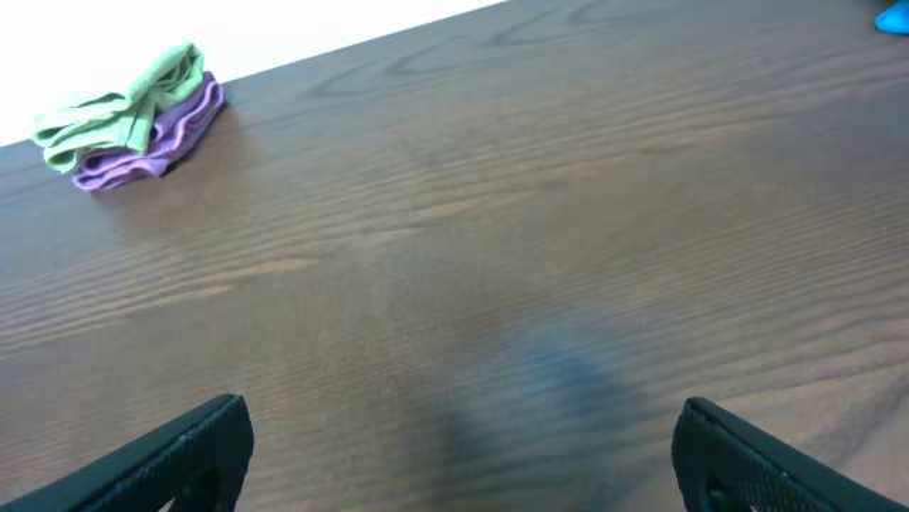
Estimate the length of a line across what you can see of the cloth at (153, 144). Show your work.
Physical size ≈ 15.8 cm
Endpoints: (87, 190), (223, 97)
Apparent size = √((223 − 87)² + (190 − 97)²) = 165 px
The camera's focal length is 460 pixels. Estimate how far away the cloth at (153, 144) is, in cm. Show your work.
Depth = focal length × physical size ÷ apparent size = 460 × 15.8 ÷ 165 = 44.0 cm
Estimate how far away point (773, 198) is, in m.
0.283
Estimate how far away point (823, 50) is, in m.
0.378
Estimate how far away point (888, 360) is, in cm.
20.7
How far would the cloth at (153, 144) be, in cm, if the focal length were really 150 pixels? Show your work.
Depth = focal length × physical size ÷ apparent size = 150 × 15.8 ÷ 165 = 14.4 cm
